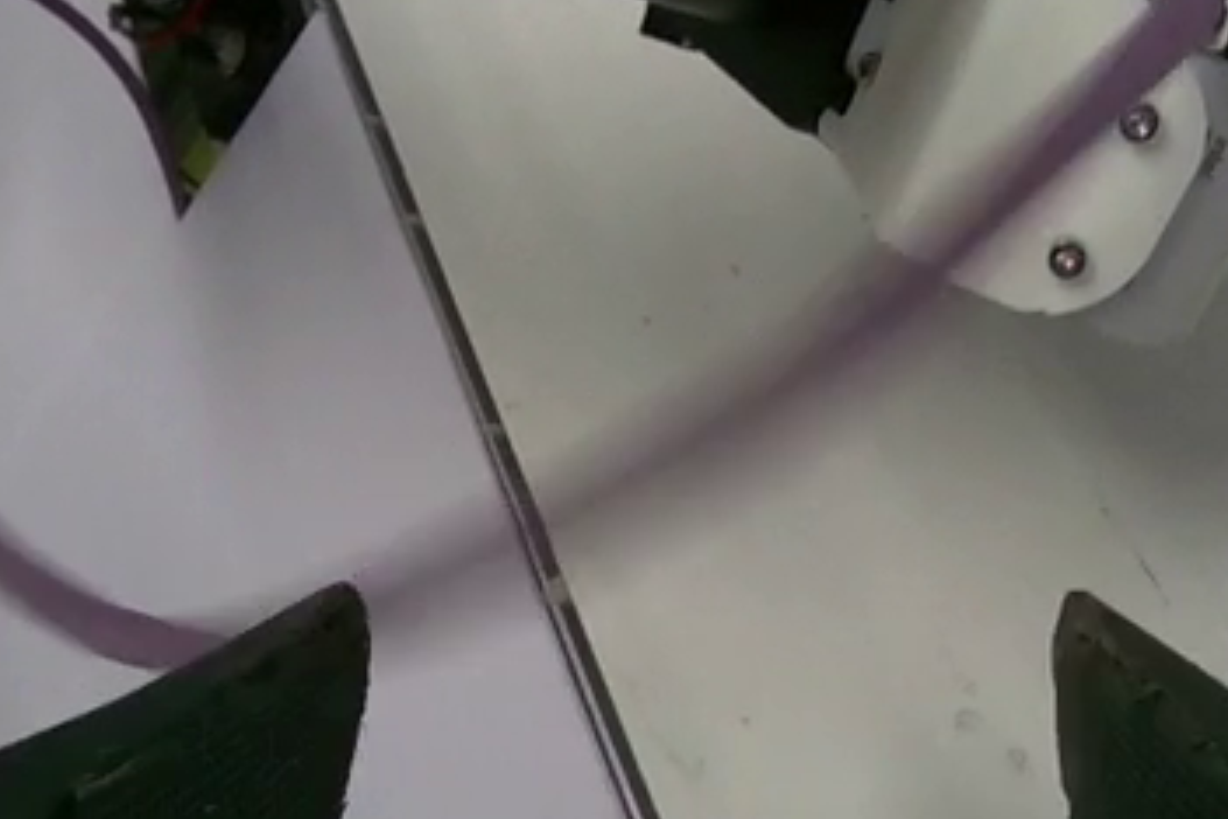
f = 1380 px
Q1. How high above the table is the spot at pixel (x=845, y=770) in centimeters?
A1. 0.0 cm

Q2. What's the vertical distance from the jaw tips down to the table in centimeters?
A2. 16.9 cm

